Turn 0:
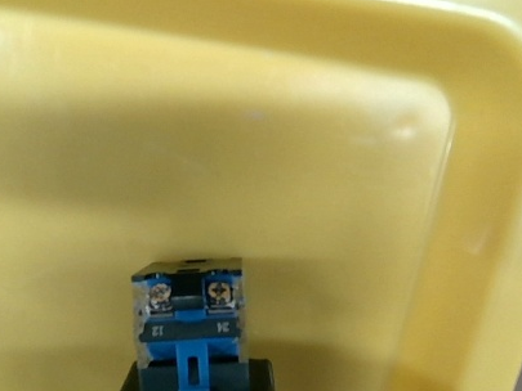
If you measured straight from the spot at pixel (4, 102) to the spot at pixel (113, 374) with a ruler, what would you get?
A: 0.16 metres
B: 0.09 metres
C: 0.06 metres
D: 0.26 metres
B
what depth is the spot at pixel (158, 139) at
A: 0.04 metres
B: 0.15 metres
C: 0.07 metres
B
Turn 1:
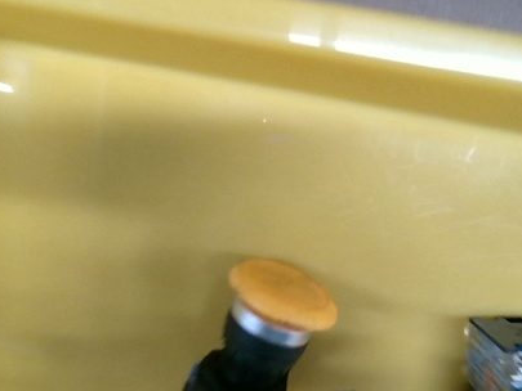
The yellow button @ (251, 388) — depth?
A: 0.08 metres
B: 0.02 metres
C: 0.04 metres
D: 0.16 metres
D
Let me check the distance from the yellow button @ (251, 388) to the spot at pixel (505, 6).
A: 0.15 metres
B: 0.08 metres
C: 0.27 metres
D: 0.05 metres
A
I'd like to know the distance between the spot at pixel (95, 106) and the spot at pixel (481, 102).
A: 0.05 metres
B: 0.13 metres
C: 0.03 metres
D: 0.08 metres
B
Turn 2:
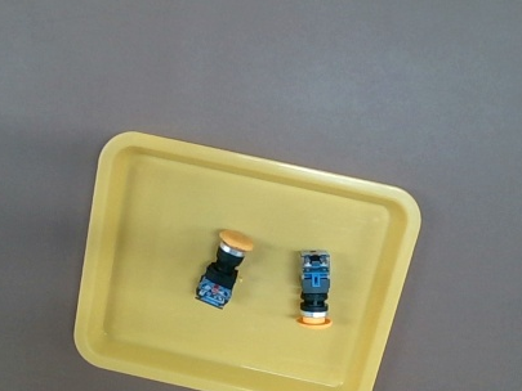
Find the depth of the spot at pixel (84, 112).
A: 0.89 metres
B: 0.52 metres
B
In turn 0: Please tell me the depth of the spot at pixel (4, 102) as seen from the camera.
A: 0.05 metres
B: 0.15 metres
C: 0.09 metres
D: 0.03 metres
B
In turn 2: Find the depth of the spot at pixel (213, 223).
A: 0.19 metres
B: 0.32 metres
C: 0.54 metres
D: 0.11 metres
C
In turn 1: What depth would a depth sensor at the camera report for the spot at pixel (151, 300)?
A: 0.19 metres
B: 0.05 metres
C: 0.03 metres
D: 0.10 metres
A
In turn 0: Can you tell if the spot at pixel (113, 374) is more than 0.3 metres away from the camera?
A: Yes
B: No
B
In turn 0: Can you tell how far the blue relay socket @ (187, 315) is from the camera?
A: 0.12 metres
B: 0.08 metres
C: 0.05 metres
A
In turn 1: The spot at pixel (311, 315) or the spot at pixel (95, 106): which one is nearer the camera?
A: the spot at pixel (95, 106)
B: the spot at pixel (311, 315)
B
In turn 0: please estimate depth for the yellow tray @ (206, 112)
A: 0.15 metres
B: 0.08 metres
A
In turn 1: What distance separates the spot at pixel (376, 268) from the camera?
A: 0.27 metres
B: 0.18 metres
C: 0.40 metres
B
